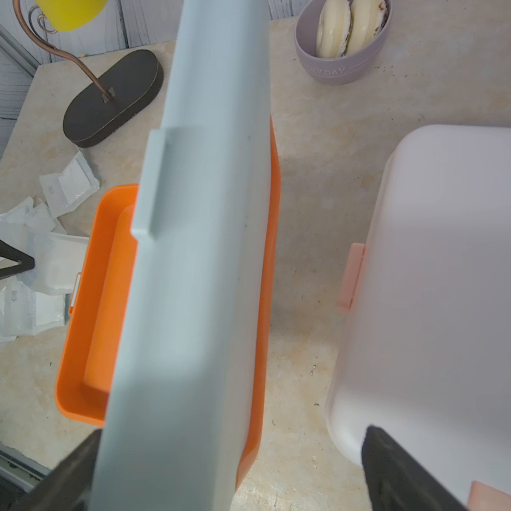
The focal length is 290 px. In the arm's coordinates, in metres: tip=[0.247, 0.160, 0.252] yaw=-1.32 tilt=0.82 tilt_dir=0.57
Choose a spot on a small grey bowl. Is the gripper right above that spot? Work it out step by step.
Small grey bowl: pixel (342, 70)
Going straight down, the gripper lands at: (311, 386)
Error right in the image ~ 0.065 m
Error up in the image ~ 0.345 m
Image right, in the arm's axes = (cos(yaw), sin(yaw)) = (cos(-1.32), sin(-1.32)) = (0.248, -0.969)
Image up, in the arm's axes = (-sin(yaw), cos(yaw)) = (0.969, 0.248)
Move = error right * image right + error up * image up = 0.065 * (0.248, -0.969) + 0.345 * (0.969, 0.248) = (0.350, 0.023) m
Target = tip + move = (0.247, 0.160) + (0.350, 0.023) = (0.597, 0.183) m
Length of the move = sqrt(0.350**2 + 0.023**2) = 0.351 m
Lined up (within 0.02 m)? 0.351 >= 0.02, so no
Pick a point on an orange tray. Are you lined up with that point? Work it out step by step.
Orange tray: pixel (103, 281)
Going straight down, the gripper lands at: (311, 386)
Error right in the image ~ -0.197 m
Error up in the image ~ 0.098 m
Image right, in the arm's axes = (cos(yaw), sin(yaw)) = (cos(-1.32), sin(-1.32)) = (0.248, -0.969)
Image up, in the arm's axes = (-sin(yaw), cos(yaw)) = (0.969, 0.248)
Move = error right * image right + error up * image up = -0.197 * (0.248, -0.969) + 0.098 * (0.969, 0.248) = (0.046, 0.215) m
Target = tip + move = (0.247, 0.160) + (0.046, 0.215) = (0.293, 0.375) m
Length of the move = sqrt(0.046**2 + 0.215**2) = 0.220 m
Lined up (within 0.02 m)? 0.220 >= 0.02, so no
